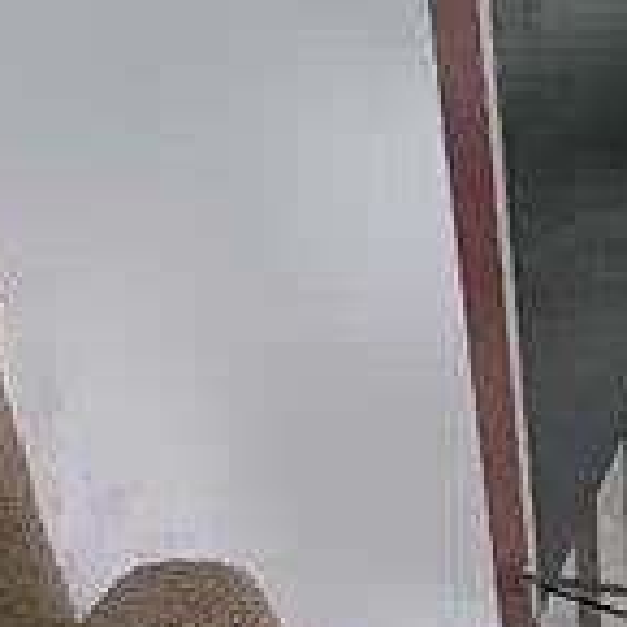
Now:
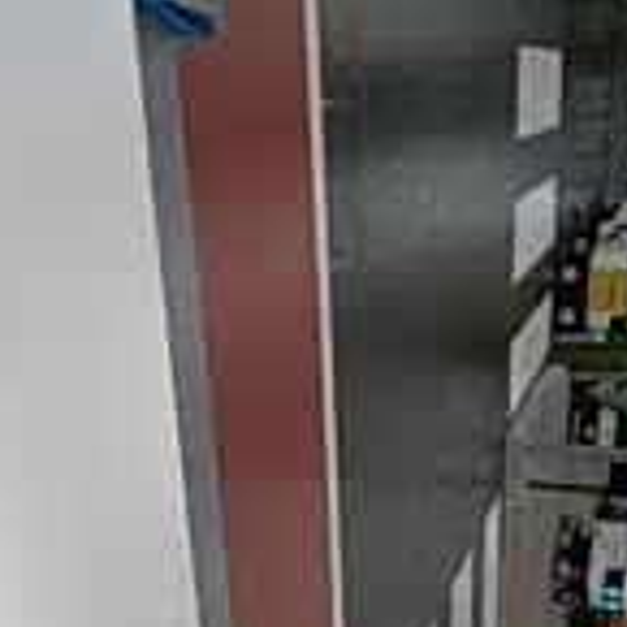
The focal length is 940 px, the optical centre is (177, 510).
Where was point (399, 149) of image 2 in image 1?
out of view
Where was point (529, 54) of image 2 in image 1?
out of view
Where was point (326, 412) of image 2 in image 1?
[497, 213]
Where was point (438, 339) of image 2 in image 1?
[617, 123]
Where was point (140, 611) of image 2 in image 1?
[409, 293]
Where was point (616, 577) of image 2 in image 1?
out of view
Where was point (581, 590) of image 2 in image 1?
out of view
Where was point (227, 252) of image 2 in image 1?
hidden
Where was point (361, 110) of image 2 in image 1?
out of view
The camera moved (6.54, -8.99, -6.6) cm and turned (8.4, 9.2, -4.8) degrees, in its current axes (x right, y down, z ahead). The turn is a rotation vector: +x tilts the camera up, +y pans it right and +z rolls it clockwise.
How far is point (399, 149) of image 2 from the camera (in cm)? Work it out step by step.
Match in image 1: out of view, so can't triangulate
Estimated depth ≈ 385.9 cm
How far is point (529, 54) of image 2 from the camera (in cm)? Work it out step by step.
Match in image 1: out of view, so can't triangulate
Estimated depth ≈ 614.3 cm
